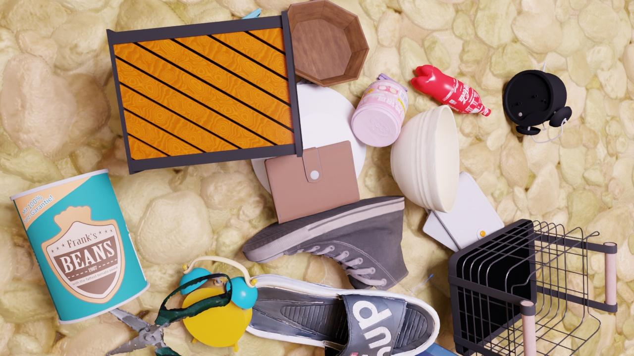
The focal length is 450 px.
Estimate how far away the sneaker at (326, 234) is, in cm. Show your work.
Edges: (242, 250), (401, 242)
Actual size across the view ≈ 21.5 cm
Size in pixels = √((401 - 242)² + (250 - 242)²) = 159 px
Depth = focal length · actual size / size in pixels = 450 · 21.5 / 159 = 60.8 cm
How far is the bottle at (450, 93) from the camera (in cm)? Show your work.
Edges: (414, 71), (490, 114)
Actual size across the view ≈ 13.4 cm
Size in pixels = √((490 - 414)² + (114 - 71)²) = 87 px
Depth = focal length · actual size / size in pixels = 450 · 13.4 / 87 = 69.3 cm
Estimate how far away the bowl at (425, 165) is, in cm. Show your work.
Edges: (442, 105), (442, 212)
Actual size across the view ≈ 15.3 cm
Size in pixels = 212 - 105 = 107 px
Depth = focal length · actual size / size in pixels = 450 · 15.3 / 107 = 64.3 cm
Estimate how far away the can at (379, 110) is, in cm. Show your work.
Edges: (396, 82), (365, 144)
Actual size across the view ≈ 9.7 cm
Size in pixels = √((396 - 365)² + (144 - 82)²) = 69 px
Depth = focal length · actual size / size in pixels = 450 · 9.7 / 69 = 63.3 cm
